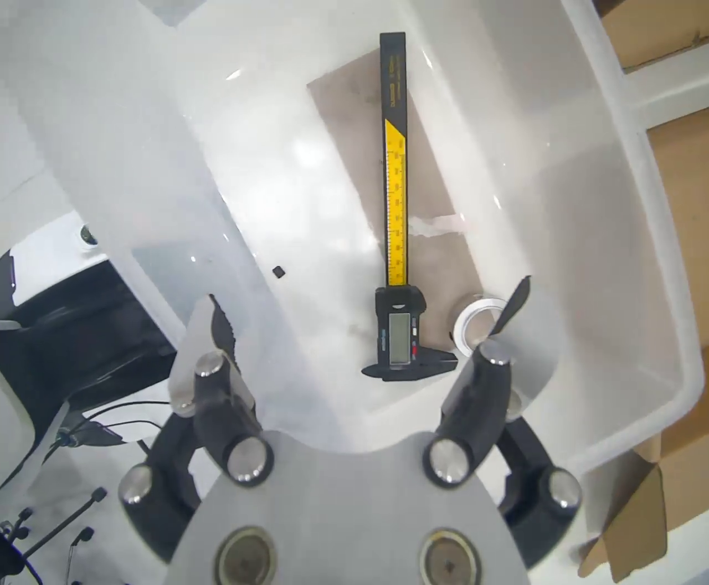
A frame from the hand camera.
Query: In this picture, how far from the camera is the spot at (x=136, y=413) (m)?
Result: 0.633 meters
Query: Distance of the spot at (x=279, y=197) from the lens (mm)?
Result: 185 millimeters
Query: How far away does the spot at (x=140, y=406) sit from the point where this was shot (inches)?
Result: 24.6 inches
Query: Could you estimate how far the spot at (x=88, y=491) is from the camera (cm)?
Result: 112.2 centimeters
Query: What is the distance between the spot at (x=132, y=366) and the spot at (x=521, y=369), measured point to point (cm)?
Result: 84.3 centimeters
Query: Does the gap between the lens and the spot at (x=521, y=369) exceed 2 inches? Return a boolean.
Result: true
